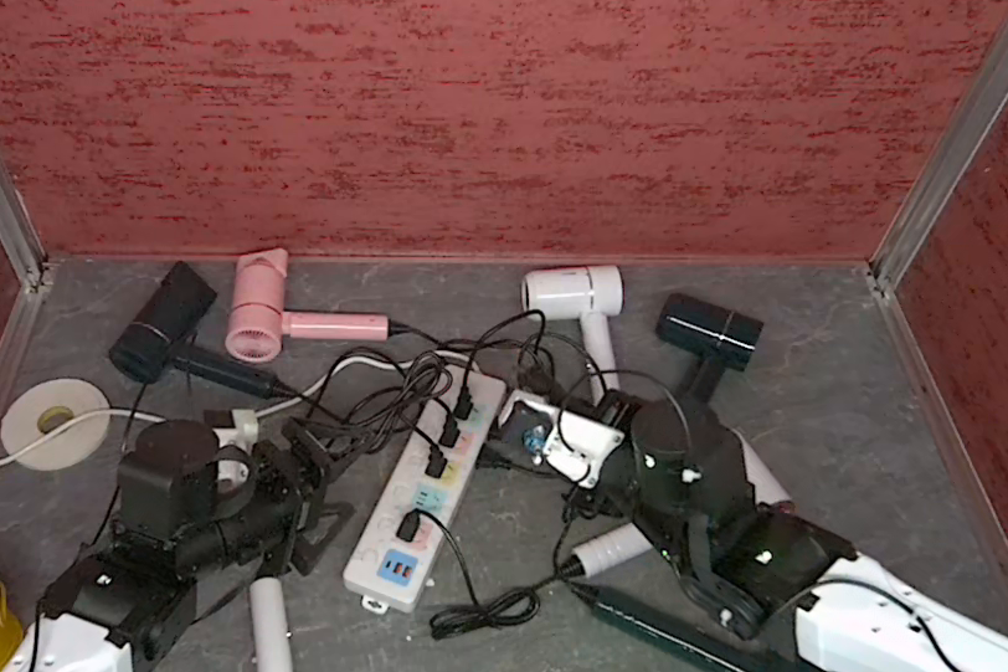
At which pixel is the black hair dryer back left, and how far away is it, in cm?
(143, 350), 107.1 cm
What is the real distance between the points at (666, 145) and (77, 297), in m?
0.789
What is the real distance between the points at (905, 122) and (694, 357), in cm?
37.9
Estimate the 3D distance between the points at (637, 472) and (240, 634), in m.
0.482
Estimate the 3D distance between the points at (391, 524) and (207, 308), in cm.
39.9
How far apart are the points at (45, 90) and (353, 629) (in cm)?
71.3
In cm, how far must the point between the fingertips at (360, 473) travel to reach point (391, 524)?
17.6
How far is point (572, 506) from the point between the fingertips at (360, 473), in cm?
19.0
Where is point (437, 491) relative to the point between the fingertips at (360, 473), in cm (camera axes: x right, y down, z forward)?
7.1, 4.5, 18.8
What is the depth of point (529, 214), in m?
1.200
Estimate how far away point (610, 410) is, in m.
0.706
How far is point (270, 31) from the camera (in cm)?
99.3
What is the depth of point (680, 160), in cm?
112.4
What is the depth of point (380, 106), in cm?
106.6
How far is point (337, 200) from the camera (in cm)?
118.4
